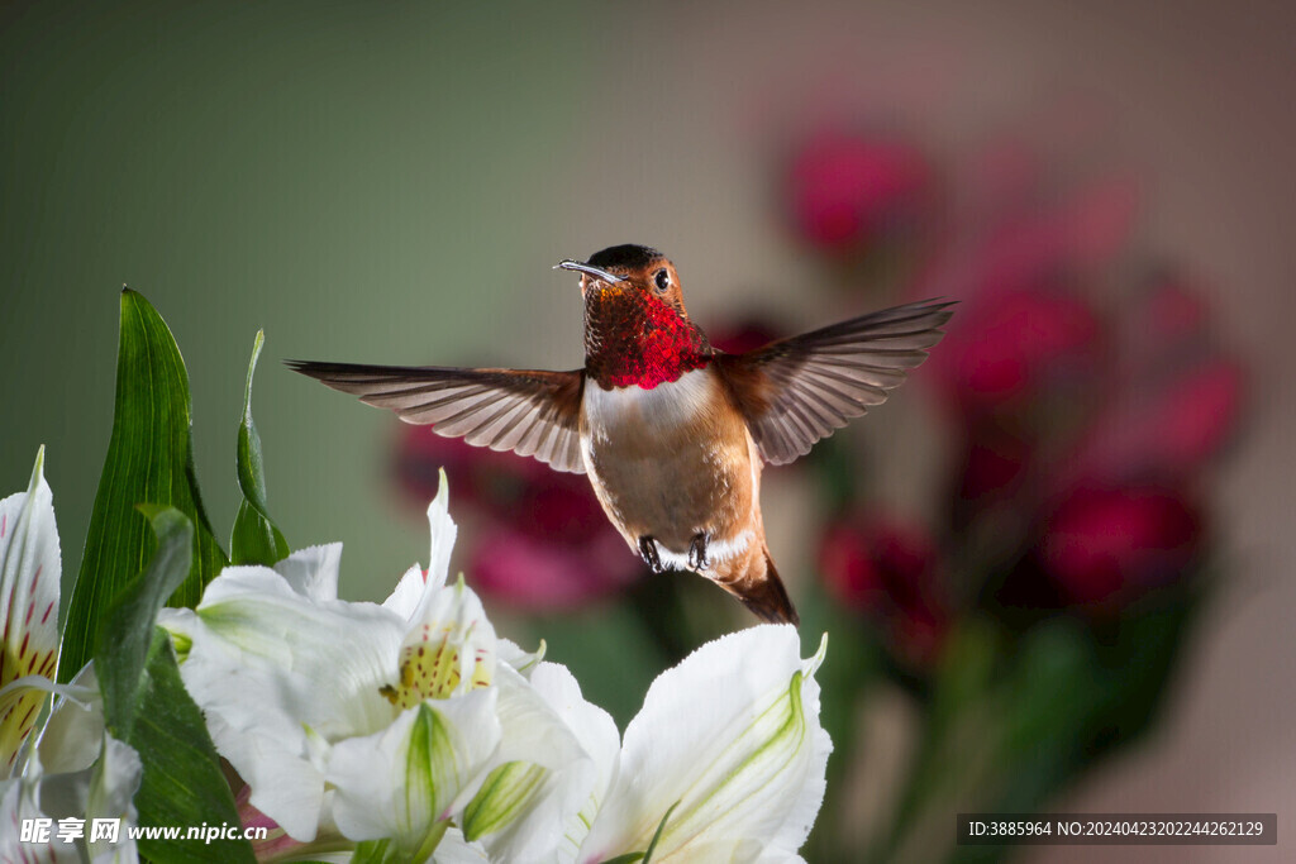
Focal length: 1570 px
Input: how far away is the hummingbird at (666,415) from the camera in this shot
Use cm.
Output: About 26.9 centimetres from the camera.
